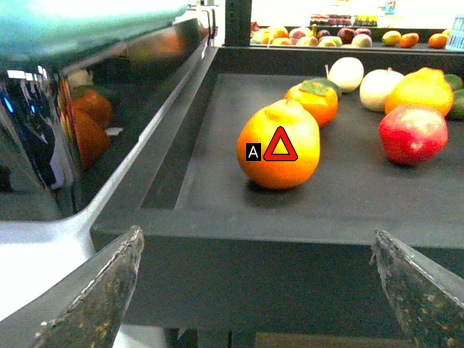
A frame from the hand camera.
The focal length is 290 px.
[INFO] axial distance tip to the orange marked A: 173 mm
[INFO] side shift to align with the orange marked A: right by 37 mm
